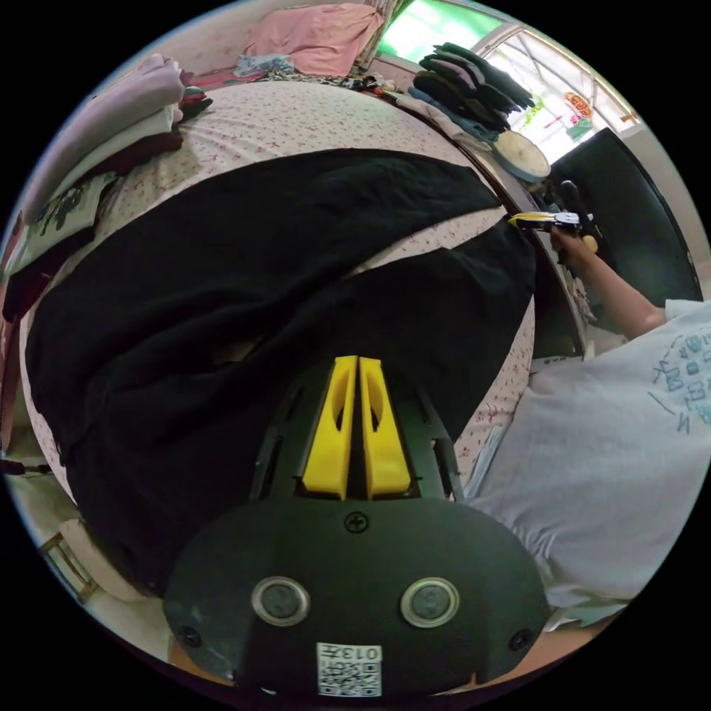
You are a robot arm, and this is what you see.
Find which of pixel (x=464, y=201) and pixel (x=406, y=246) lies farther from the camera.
Looks like pixel (x=464, y=201).
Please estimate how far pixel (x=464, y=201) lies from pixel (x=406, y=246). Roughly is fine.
Close to 27 cm.
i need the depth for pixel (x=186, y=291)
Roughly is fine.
I'd estimate 15 cm.
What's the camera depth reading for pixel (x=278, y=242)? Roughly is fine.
Pixel (x=278, y=242) sits about 20 cm away.
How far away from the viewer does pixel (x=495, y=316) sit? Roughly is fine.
About 30 cm from the camera.
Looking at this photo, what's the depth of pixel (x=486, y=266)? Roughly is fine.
That's 31 cm.
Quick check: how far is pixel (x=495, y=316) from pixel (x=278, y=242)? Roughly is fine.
Roughly 34 cm in a straight line.
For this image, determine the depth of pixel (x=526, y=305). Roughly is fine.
35 cm or so.
